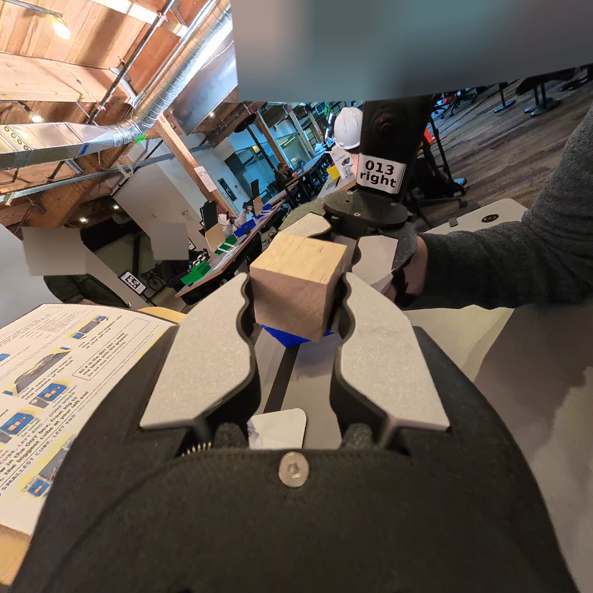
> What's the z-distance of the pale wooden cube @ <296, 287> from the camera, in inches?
roughly 4.5 in
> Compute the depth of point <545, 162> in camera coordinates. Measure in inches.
roughly 76.3 in
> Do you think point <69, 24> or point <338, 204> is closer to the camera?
point <338, 204>
